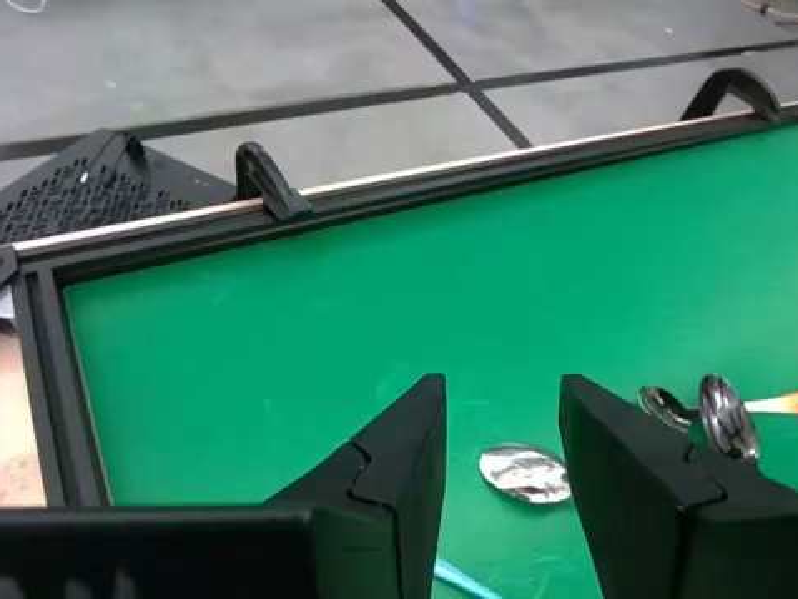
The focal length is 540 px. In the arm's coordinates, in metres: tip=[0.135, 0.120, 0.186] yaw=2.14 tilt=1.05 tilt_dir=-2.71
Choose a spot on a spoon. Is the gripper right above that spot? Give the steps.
Spoon: pixel (727, 423)
Going straight down, the gripper lands at: (385, 595)
Error right in the picture ~ 0.205 m
Error up in the picture ~ 0.101 m
Picture right, in the arm's axes = (cos(yaw), sin(yaw)) = (cos(2.14), sin(2.14)) = (-0.539, 0.842)
Picture up, in the arm's axes = (-sin(yaw), cos(yaw)) = (-0.842, -0.539)
Move = error right * picture right + error up * picture up = 0.205 * (-0.539, 0.842) + 0.101 * (-0.842, -0.539) = (-0.196, 0.118) m
Goal = tip + move = (0.135, 0.120) + (-0.196, 0.118) = (-0.061, 0.238) m
Distance to move = sqrt((-0.196)**2 + 0.118**2) = 0.229 m
Lined up (within 0.02 m)? 0.229 >= 0.02, so no
